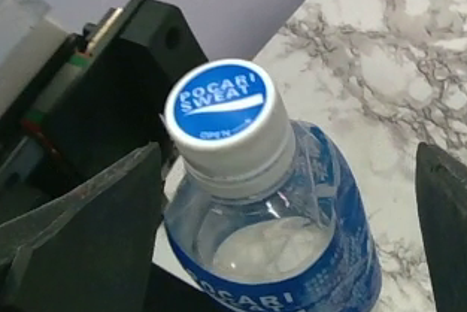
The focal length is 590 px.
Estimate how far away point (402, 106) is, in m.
0.613
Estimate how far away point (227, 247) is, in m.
0.166
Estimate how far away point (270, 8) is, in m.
0.818
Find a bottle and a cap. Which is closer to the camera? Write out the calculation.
Bottle: at (266, 221), depth ≈ 16.3 cm
Cap: at (226, 117), depth ≈ 14.0 cm
Compare the depths: 14.0 < 16.3
Answer: cap
